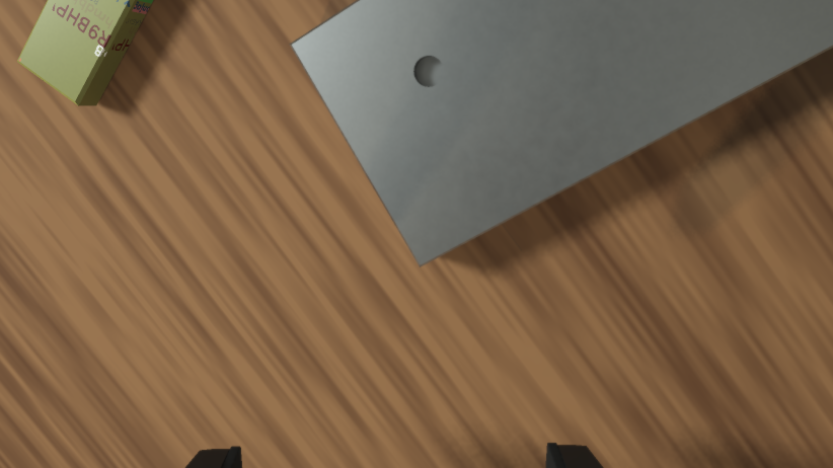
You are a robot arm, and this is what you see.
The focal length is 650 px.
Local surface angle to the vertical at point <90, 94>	1°
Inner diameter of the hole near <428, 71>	0.007 m
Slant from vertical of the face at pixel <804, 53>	89°
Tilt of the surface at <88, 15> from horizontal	0°
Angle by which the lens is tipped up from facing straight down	15°
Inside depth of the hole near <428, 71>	0.003 m
